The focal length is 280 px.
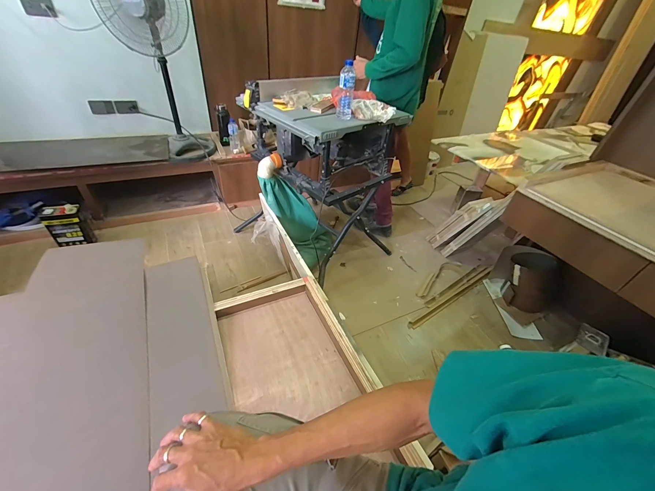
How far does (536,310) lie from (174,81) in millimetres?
2528

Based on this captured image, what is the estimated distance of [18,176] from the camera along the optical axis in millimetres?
1518

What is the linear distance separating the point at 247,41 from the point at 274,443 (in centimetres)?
231.3

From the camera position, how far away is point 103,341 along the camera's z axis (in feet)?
2.596

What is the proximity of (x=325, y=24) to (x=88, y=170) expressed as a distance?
1835 millimetres

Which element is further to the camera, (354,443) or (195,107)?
(195,107)

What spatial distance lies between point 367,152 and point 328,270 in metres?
0.731

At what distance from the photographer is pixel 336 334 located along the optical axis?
36.34 inches

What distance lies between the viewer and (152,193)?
6.670 feet

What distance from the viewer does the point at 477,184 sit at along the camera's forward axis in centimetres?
225.4

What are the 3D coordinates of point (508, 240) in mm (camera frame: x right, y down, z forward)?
(1345, -39, 2060)

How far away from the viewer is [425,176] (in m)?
2.741

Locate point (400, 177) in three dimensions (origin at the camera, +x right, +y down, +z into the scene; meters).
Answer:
(0.711, -0.668, 2.713)

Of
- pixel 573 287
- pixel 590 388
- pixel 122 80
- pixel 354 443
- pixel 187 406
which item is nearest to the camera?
pixel 590 388

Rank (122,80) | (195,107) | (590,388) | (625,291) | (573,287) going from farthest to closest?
(195,107) > (122,80) > (573,287) > (625,291) > (590,388)

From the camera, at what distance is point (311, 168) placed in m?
2.159

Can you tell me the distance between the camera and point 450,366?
0.347 meters

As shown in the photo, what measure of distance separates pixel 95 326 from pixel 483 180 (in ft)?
8.069

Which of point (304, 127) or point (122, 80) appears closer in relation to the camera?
point (304, 127)

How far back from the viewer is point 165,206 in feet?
6.746

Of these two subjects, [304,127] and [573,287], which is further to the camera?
[573,287]

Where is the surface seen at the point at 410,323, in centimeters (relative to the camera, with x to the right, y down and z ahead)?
(44.3, 41.7, 147.9)

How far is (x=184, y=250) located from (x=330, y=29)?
187.5cm
